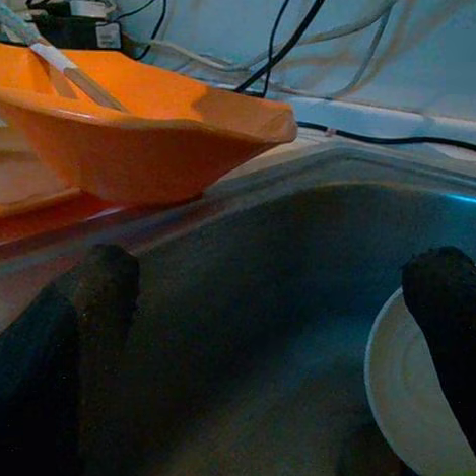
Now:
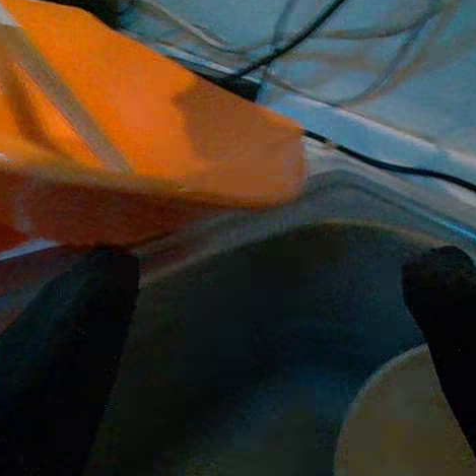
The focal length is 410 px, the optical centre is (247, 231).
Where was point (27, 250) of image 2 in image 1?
[103, 210]
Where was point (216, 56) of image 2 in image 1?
[223, 77]
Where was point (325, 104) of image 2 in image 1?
[321, 99]
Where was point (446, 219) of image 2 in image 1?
[435, 172]
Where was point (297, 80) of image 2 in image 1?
[296, 84]
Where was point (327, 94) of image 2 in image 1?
[322, 91]
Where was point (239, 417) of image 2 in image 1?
[281, 365]
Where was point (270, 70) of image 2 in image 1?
[271, 80]
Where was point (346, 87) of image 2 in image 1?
[337, 81]
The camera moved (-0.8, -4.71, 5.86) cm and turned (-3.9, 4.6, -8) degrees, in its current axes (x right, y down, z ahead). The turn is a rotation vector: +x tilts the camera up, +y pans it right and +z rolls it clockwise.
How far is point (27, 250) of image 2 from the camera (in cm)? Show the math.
Match in image 1: (103, 210)
Lens distortion: small
Without the rotation = (103, 210) rotated by (3.9, -4.6, 8) degrees = (70, 158)
Shift in y = 158 - 250 = -92 px
Pixels from centre = 158 - 231 = -73 px
Depth = (focal length × move down - pixels from centre × move ahead) / shift = (410 × (-4.71) - (-73) × 5.86) / (-92) = (-1931.1 - (-427.78)) / (-92) = -1503.32 / (-92) = 16.3 cm
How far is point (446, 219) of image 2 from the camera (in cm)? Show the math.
Match in image 1: (435, 172)
Lens distortion: small
Without the rotation = (435, 172) rotated by (3.9, -4.6, 8) degrees = (406, 170)
Shift in y = 170 - 219 = -49 px
Pixels from centre = 170 - 231 = -61 px
Depth = (focal length × move down - pixels from centre × move ahead) / shift = (410 × (-4.71) - (-61) × 5.86) / (-49) = (-1931.1 - (-357.46)) / (-49) = -1573.64 / (-49) = 32.1 cm
